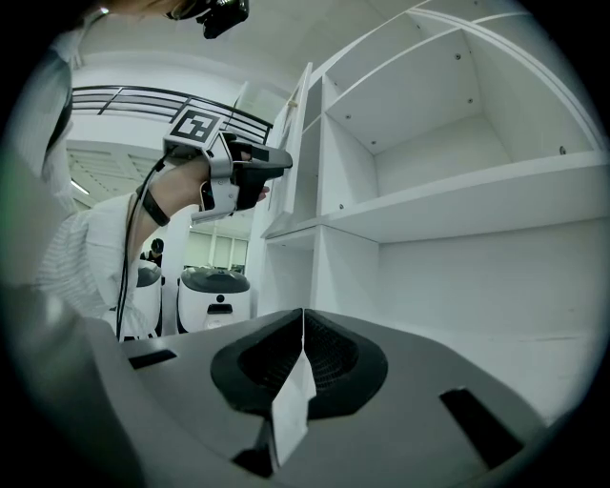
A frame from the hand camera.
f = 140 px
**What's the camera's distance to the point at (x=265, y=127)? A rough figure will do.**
216 centimeters

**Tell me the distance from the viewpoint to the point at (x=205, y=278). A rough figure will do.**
81 centimeters

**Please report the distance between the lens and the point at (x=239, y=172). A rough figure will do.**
20 centimeters

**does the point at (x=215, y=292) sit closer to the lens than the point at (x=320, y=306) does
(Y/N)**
N

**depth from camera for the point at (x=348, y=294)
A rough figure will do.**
28 centimeters

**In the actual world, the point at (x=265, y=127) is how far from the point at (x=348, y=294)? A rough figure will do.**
299 centimeters

